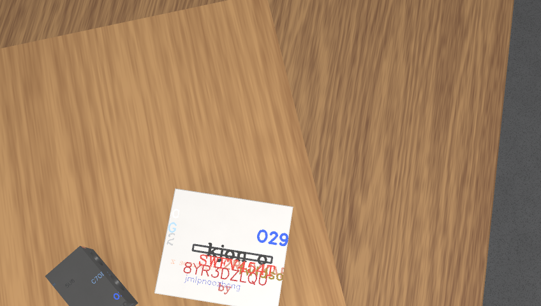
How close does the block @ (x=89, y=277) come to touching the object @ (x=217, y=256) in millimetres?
23
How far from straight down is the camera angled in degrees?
14
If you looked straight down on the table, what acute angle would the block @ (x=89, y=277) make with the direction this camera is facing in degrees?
42
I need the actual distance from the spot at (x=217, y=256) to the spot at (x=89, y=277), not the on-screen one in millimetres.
121
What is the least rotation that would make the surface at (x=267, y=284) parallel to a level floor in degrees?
0
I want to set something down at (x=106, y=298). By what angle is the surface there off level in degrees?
0
